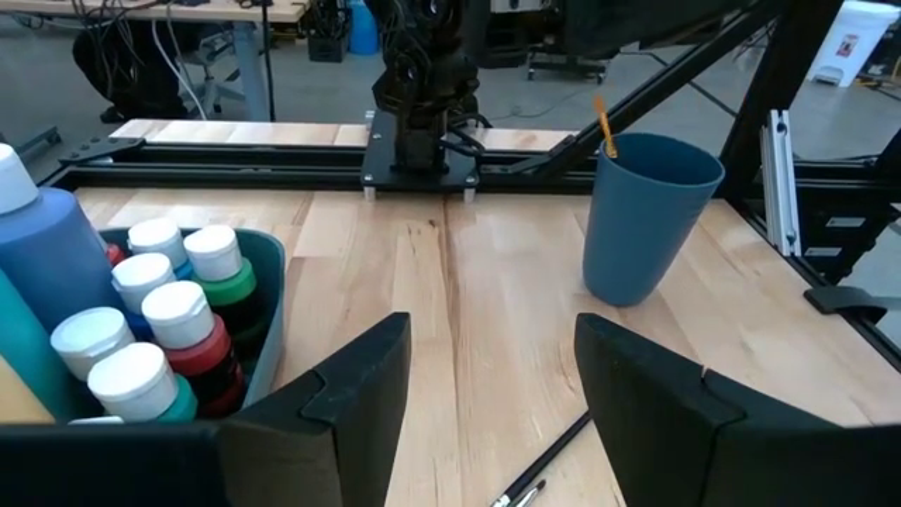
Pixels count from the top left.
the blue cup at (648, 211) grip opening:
75 millimetres
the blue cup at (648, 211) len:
134 millimetres
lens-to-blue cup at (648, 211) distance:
311 millimetres
